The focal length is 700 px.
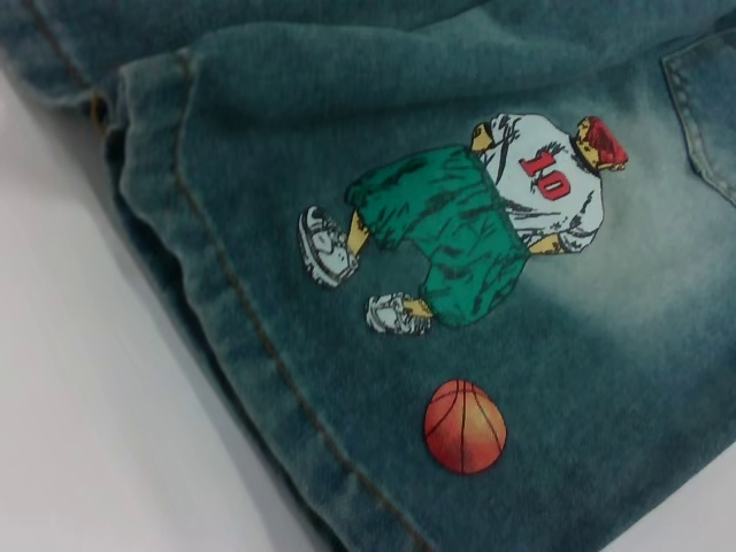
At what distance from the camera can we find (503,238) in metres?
0.239

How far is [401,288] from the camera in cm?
21.1

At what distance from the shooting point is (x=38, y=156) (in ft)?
0.583

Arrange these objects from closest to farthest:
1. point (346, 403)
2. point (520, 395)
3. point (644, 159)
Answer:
1. point (346, 403)
2. point (520, 395)
3. point (644, 159)

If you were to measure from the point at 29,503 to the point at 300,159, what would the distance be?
0.374ft

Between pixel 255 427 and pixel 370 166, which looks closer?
pixel 255 427

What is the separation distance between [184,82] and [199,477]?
0.098 metres

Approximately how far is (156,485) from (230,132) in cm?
9.4

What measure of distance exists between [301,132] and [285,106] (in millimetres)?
10

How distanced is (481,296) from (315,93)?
0.082 meters

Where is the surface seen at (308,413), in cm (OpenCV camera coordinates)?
(-1.3, 3.5, 18.2)

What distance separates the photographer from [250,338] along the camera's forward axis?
18.2cm

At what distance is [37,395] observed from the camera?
0.158 meters

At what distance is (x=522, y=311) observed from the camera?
0.232m

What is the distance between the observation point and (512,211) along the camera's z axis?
0.245m

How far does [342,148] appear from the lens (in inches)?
8.56

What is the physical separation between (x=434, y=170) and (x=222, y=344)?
0.318ft

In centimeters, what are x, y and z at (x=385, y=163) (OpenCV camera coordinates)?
(0.8, -3.7, 22.6)

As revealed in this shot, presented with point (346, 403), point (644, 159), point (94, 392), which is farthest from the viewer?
point (644, 159)

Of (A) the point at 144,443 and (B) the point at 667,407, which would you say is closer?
(A) the point at 144,443

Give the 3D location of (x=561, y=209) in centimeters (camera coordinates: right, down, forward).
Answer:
(7.4, -2.6, 25.9)

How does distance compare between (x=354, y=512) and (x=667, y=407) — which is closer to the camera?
(x=354, y=512)

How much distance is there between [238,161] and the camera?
7.67 inches
